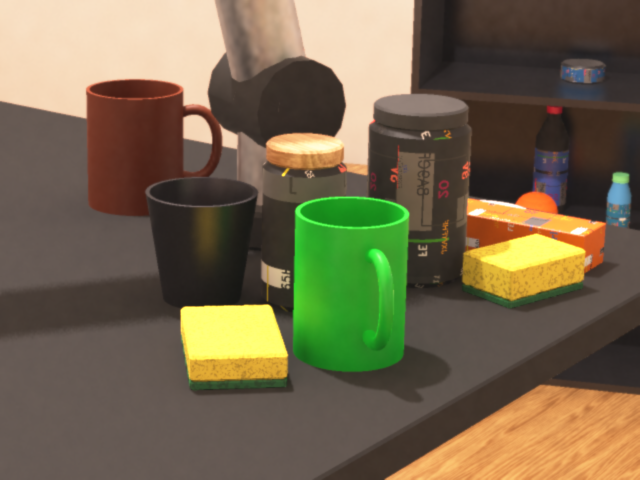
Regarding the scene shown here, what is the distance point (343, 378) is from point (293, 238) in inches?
5.91

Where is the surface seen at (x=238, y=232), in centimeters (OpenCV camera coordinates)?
(-6.3, -0.6, 131.1)

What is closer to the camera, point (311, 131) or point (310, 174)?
point (310, 174)

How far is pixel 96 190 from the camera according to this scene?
1.579m

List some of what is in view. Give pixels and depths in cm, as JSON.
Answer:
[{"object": "jar", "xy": [424, 178], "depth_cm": 135.6}, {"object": "mug", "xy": [350, 283], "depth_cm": 118.9}]

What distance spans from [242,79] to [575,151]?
2066 mm

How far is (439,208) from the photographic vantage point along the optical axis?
4.483ft

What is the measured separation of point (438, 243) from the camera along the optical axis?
137.5 centimetres

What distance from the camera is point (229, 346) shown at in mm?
1180

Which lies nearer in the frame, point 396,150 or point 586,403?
point 396,150

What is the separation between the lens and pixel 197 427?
1.108 m

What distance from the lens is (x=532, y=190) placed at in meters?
3.482

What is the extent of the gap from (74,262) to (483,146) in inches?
83.72

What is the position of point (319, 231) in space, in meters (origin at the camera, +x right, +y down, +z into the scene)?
(0.000, -0.006, 1.186)

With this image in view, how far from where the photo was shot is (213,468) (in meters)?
1.048

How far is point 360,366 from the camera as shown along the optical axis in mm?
1208

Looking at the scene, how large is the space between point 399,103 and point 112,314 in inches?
11.38

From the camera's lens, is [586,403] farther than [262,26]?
Yes
